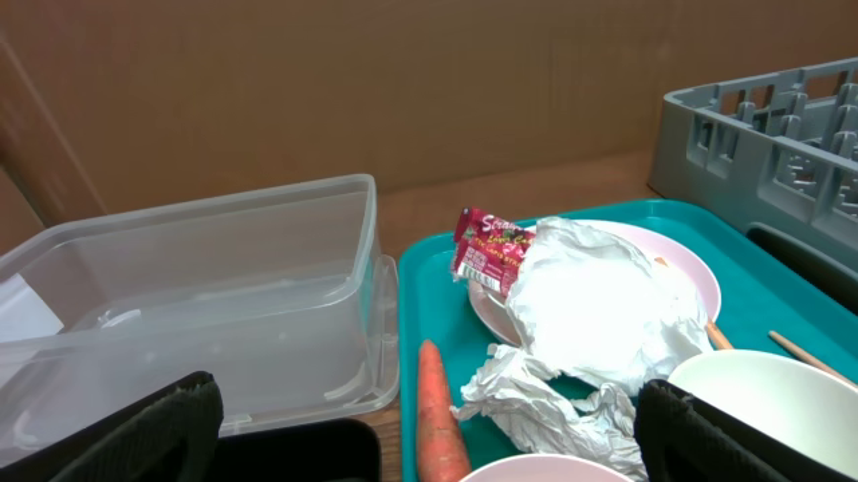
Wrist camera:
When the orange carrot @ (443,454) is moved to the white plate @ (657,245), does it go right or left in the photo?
Right.
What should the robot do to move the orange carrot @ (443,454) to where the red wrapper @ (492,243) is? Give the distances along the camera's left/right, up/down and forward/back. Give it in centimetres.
Right: 4.1 centimetres, up: 11.2 centimetres, forward: 10.3 centimetres.
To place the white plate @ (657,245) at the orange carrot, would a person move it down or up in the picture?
Down.
